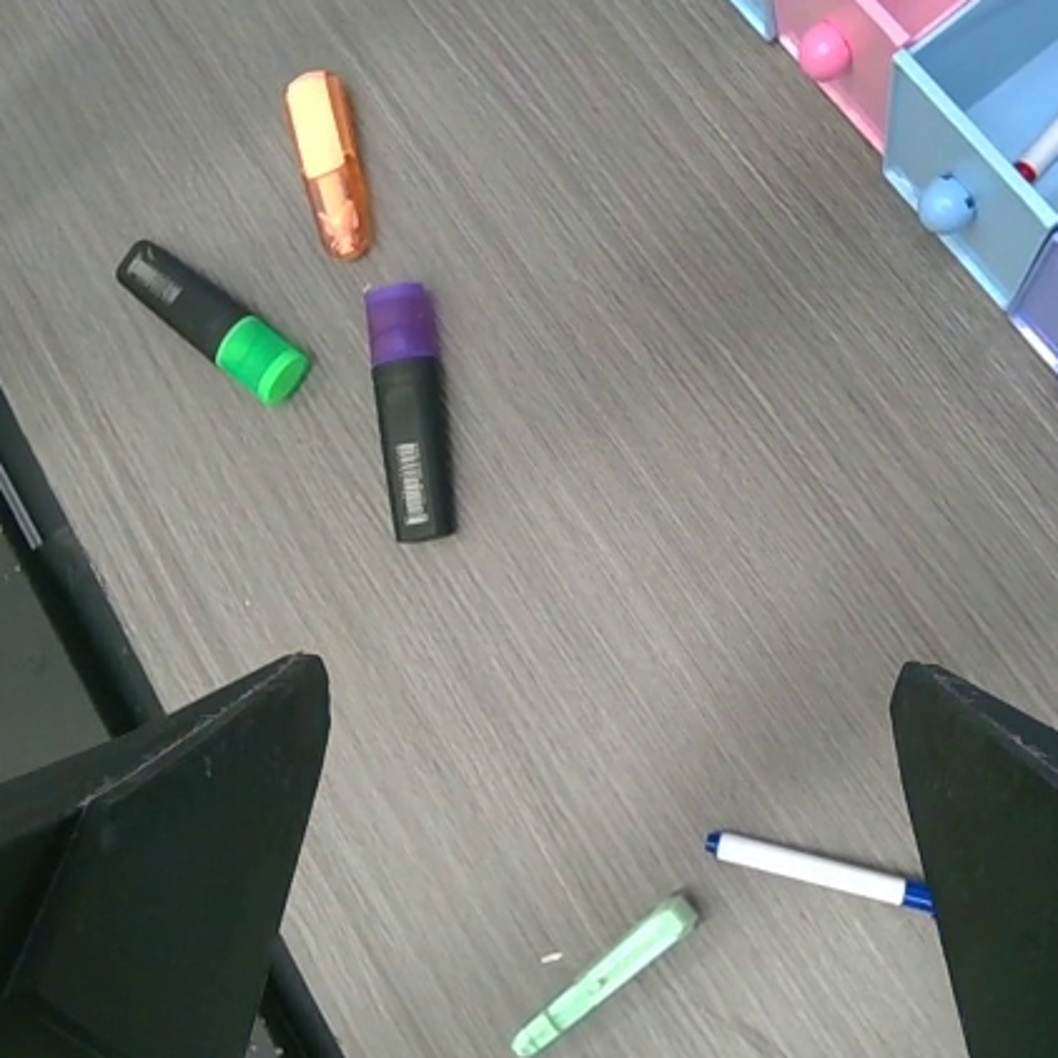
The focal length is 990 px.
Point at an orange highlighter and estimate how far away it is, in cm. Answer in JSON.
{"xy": [314, 99], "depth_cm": 41.9}
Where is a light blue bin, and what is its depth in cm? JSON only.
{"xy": [979, 89], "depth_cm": 35.6}
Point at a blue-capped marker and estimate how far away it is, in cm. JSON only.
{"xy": [738, 851], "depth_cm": 35.5}
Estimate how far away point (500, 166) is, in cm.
41.3
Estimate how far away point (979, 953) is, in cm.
11.3
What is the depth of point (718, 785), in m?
0.37
